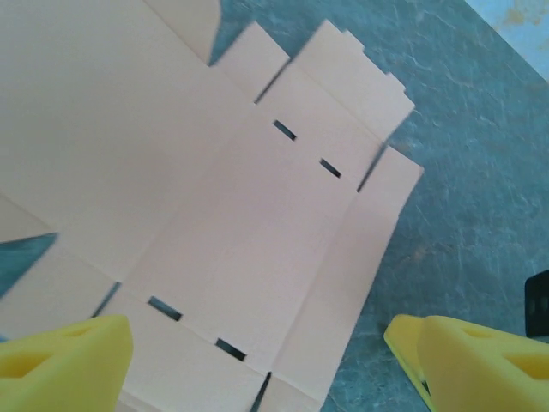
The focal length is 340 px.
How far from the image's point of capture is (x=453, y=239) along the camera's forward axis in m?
0.333

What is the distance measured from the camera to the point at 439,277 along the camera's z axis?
0.313 meters

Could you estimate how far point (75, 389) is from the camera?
0.070m

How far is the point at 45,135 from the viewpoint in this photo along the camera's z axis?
17.5cm

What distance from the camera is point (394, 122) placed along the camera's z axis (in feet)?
1.035

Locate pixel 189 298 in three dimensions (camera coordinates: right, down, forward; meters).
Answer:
(-0.048, 0.054, 0.198)

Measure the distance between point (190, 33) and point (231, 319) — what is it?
0.622ft

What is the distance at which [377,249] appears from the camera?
0.917ft

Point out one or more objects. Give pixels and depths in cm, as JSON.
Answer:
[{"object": "paper box", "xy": [214, 189], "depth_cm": 21.7}]

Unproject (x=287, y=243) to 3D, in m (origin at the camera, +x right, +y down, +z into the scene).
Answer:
(0.012, 0.026, 0.237)

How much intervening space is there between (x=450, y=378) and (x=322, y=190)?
18.9 cm

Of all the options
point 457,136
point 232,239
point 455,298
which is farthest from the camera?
point 457,136

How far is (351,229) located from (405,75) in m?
0.180

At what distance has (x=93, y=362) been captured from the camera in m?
0.076

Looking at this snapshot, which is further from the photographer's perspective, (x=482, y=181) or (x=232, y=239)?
(x=482, y=181)

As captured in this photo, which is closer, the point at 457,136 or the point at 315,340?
the point at 315,340

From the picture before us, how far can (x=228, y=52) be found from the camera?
0.238 m

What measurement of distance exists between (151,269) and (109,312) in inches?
1.17
